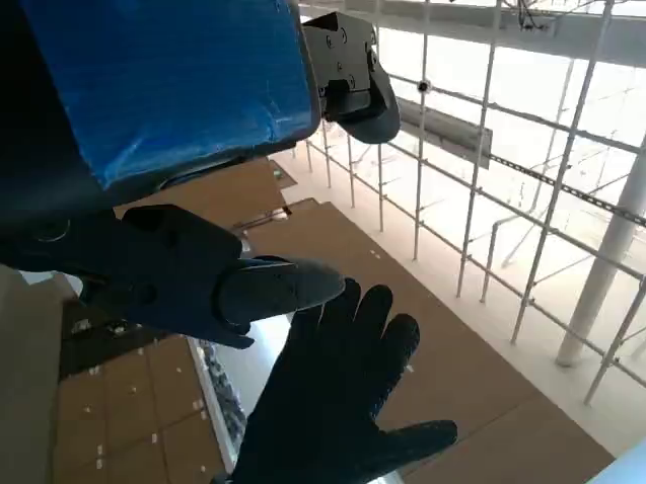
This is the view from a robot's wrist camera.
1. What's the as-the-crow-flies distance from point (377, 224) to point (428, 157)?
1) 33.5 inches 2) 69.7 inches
1
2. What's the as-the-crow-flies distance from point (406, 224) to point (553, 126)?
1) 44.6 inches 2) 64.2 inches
2
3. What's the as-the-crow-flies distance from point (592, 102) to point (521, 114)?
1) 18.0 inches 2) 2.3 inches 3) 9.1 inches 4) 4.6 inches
1
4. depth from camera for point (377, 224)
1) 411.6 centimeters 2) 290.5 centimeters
1
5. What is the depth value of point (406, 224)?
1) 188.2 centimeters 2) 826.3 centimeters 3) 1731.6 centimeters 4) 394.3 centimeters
4
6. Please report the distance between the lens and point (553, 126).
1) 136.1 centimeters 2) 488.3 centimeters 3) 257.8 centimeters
3
